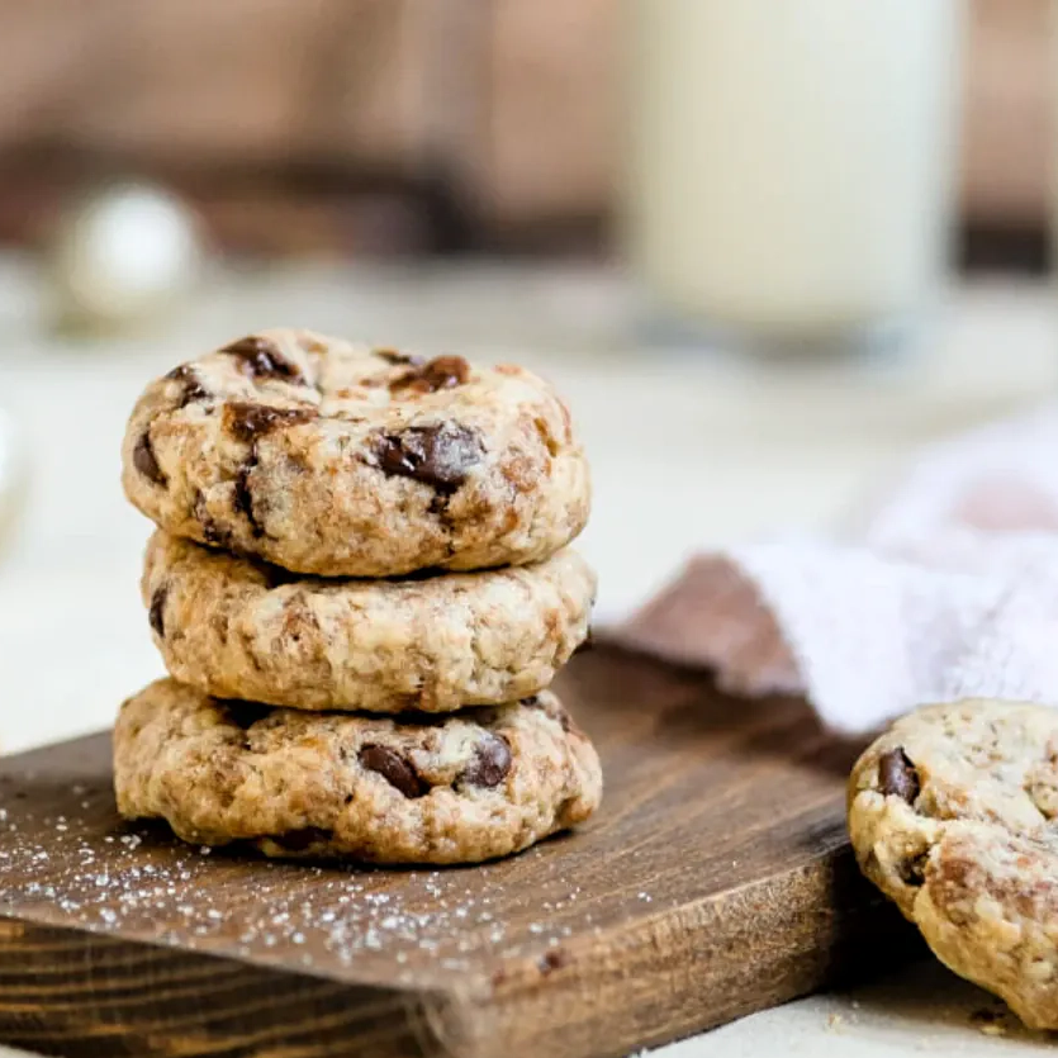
Operator: What depth would a depth sensor at the camera report for the cookie at x=356, y=776? Report lengths in millimeters.
Robot: approx. 443 millimetres
Operator: What depth would a depth sensor at the camera report for the top cookie at x=354, y=458? Report lengths in millimeters.
Robot: approx. 438 millimetres
Operator: What depth would a depth sensor at the camera report for the chocolate chip at x=428, y=454? Report lengths in millimeters.
Robot: approx. 439 millimetres
Operator: What depth would a depth sensor at the camera report for the middle cookie at x=364, y=631? Report lengths in millimeters.
Robot: approx. 440 millimetres
Operator: What's the biggest dimension of the cookie at x=356, y=776? Report lengths in millimeters.
Robot: approx. 63 millimetres
